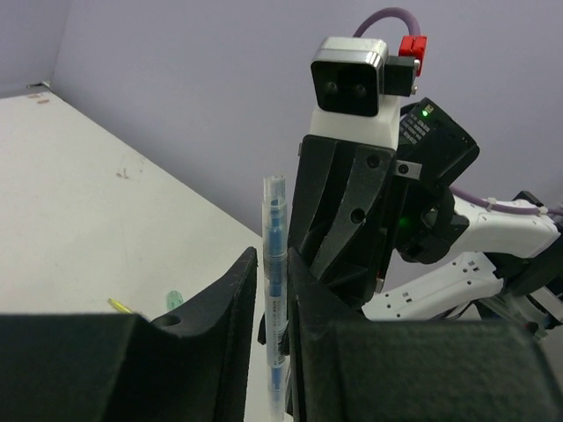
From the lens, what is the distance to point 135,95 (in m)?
0.75

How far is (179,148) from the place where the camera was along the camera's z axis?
78.4 cm

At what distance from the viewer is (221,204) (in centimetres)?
82.6

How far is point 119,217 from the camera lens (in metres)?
0.59

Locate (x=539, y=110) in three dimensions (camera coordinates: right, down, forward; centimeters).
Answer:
(44.4, -18.2, 59.5)

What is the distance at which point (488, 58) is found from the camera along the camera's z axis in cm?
57.9

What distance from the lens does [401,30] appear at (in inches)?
23.29

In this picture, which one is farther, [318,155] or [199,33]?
[199,33]

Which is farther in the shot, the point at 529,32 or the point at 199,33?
the point at 199,33

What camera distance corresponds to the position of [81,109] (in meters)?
0.79

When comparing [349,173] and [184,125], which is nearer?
[349,173]

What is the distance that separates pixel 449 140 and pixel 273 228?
0.609 ft

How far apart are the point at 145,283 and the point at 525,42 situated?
724 mm

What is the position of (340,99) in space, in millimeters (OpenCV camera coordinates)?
(34, -71, 213)

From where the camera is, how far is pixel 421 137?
0.860 feet

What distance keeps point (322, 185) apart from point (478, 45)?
21.50 inches

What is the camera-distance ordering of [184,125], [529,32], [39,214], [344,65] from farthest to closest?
[184,125] > [529,32] > [39,214] > [344,65]

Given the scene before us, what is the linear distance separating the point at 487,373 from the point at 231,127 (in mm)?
749

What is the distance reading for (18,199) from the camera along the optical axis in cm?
50.5

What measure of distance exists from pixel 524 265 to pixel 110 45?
2.787ft

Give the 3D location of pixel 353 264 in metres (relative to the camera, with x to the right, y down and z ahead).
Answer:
(0.042, 0.032, 0.215)

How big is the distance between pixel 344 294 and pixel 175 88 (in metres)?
0.66

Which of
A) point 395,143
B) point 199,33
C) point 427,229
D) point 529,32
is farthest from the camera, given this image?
point 199,33
